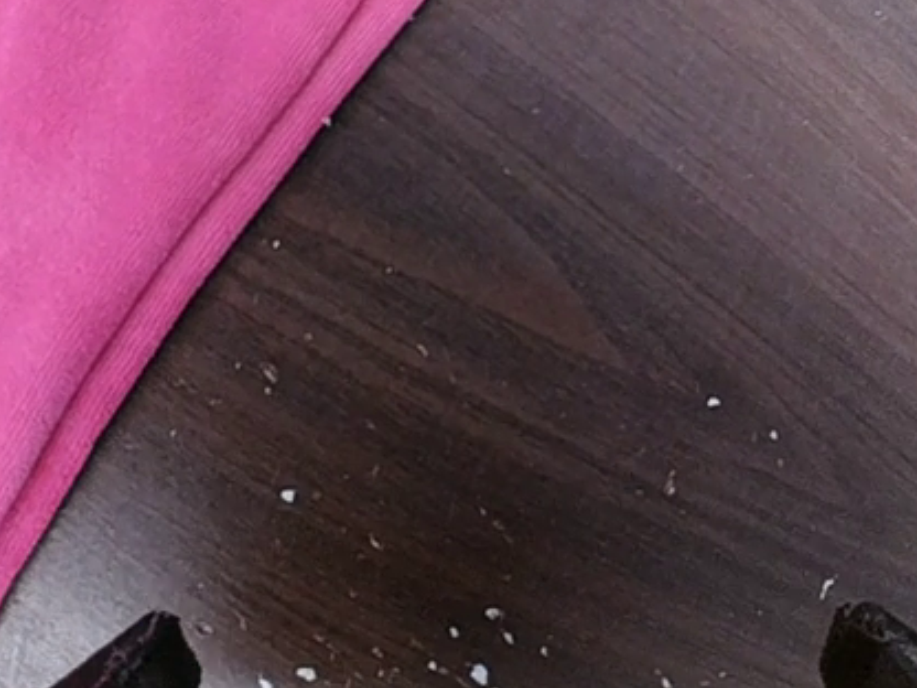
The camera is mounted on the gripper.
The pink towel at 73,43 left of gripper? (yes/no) Yes.
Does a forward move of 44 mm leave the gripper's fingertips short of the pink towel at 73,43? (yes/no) Yes.
